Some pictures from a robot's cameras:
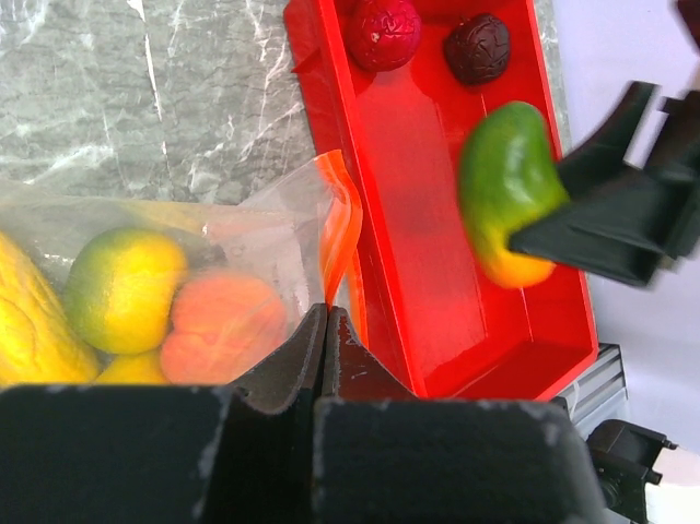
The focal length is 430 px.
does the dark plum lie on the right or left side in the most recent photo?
right
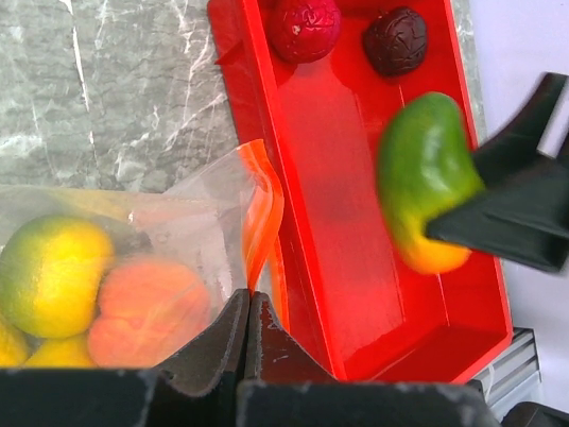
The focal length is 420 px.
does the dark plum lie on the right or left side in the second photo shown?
right
